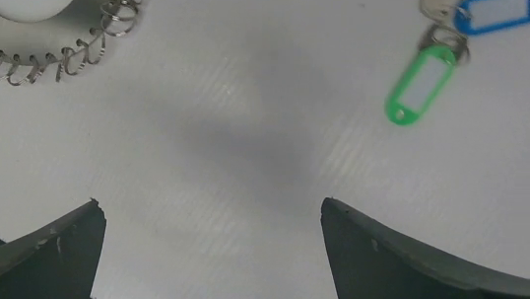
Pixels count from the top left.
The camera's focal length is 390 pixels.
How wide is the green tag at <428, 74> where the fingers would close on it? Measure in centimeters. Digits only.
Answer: 2.2
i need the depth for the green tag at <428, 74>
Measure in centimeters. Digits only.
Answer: 21.8
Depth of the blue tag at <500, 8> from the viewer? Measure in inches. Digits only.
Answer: 8.2
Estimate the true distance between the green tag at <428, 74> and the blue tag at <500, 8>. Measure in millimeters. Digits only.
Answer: 50
